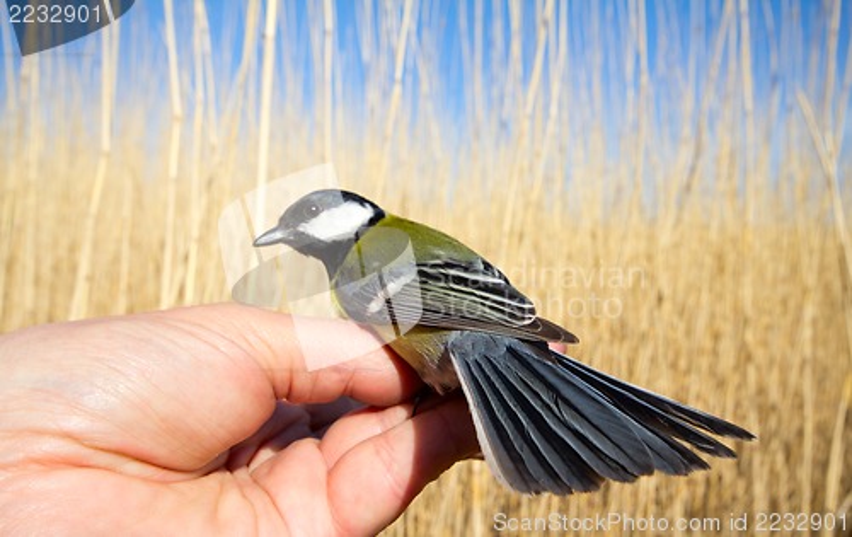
- Could you estimate how far the bird is from the camera? Roughly is fine.
- 23 cm
